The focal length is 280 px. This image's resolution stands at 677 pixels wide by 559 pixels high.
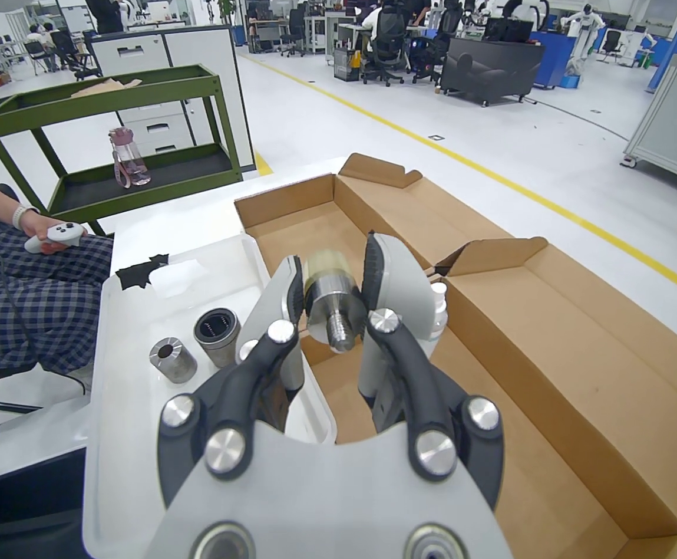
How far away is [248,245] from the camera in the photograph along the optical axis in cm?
40.5

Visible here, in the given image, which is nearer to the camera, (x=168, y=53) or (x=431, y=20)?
(x=168, y=53)

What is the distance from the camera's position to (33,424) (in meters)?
0.557

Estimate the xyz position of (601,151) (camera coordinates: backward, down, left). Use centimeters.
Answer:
(-225.3, -111.9, -233.2)

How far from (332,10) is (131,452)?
5.872m

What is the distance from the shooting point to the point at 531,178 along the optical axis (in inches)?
74.69

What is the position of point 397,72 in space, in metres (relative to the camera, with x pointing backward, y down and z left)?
(-3.978, -3.151, -0.870)

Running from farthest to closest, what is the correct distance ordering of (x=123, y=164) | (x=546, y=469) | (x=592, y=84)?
(x=592, y=84)
(x=123, y=164)
(x=546, y=469)

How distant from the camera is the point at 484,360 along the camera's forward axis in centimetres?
35.7

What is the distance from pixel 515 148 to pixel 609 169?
0.741 metres

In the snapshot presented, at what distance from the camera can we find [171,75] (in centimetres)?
95.5

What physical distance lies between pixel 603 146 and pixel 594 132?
0.416 metres

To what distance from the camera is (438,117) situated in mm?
2757

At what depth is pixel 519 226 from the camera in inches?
59.16

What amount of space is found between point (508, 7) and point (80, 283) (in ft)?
13.770

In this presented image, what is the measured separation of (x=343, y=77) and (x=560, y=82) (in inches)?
124.99

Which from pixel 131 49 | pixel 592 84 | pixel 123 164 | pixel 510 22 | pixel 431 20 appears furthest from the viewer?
pixel 592 84

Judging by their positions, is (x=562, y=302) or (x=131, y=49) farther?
(x=131, y=49)

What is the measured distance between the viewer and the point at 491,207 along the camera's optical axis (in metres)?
1.630

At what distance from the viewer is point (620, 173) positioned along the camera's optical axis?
1.997 meters

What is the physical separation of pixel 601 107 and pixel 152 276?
17.152ft

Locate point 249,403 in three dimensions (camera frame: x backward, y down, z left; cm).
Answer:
(-7.2, 3.1, 2.3)
